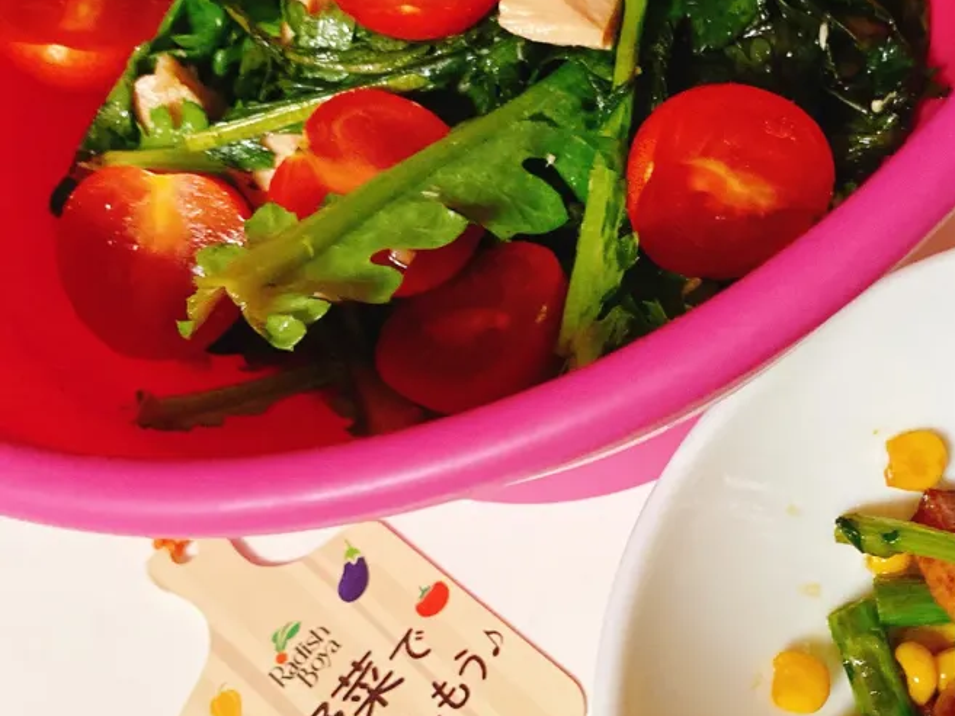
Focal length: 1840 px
Give me the range from the camera to the red tomato at (726,179). 21.1cm.
I want to know how far pixel (742,182) is from the camera. 21.2cm.
If I'm looking through this camera, how far away is pixel (625,676)? 21.5cm.
So how far is pixel (742,182) from the red tomato at (726,179)? 0.2cm.
